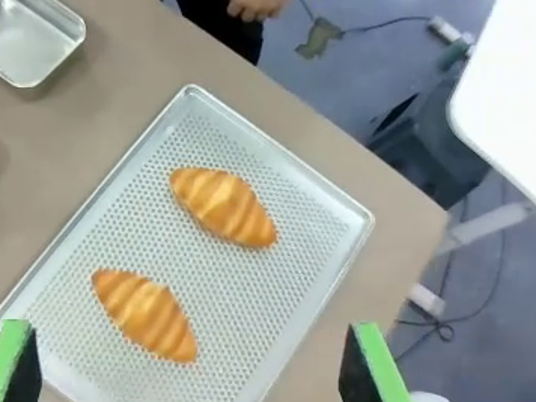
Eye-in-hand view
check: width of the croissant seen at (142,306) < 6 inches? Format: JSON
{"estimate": true}
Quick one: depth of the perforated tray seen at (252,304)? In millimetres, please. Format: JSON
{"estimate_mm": 639}
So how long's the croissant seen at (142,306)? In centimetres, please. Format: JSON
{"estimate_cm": 14.0}
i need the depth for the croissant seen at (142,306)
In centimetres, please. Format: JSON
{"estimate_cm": 57.5}
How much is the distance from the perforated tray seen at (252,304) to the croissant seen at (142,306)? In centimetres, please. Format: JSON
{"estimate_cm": 14.1}
